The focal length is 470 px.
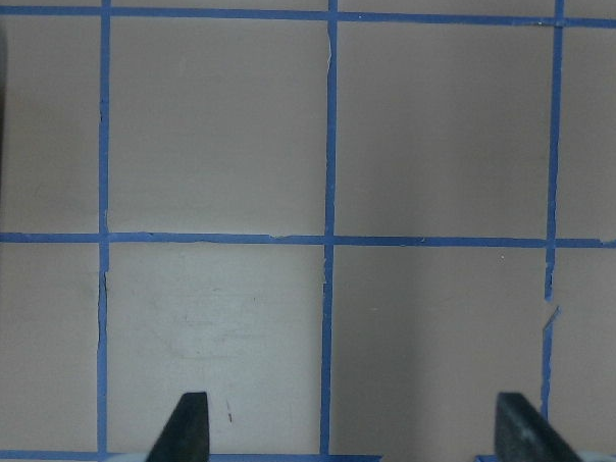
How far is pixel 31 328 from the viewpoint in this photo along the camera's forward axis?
0.509 m

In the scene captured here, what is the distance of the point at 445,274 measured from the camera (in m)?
0.510

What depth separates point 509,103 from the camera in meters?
0.505

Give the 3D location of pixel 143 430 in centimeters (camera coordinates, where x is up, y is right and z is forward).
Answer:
(-21.7, -17.9, 51.3)

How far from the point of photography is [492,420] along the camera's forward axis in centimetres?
51.5

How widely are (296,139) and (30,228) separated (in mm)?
300

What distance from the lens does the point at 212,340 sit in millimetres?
511

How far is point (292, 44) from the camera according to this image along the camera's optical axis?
0.502 metres

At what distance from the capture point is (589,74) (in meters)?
0.504

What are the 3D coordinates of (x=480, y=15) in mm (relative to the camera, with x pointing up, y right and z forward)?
(231, 185, 502)

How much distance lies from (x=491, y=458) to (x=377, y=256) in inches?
10.10

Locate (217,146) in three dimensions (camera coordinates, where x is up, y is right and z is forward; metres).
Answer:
(0.090, -0.096, 0.505)

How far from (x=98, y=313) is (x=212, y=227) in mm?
154

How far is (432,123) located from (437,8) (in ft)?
0.402

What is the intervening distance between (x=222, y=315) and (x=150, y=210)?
13.7cm

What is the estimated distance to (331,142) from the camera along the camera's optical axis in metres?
0.506

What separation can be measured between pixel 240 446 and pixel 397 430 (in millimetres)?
172

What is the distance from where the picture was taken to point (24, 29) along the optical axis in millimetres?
500
